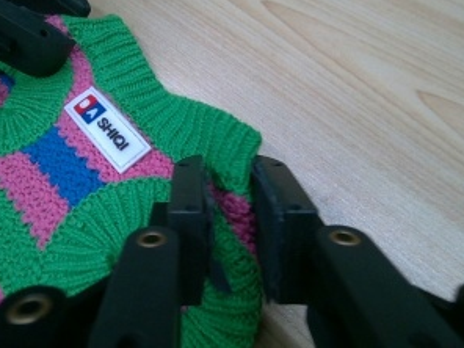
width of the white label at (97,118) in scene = 1.2 cm.
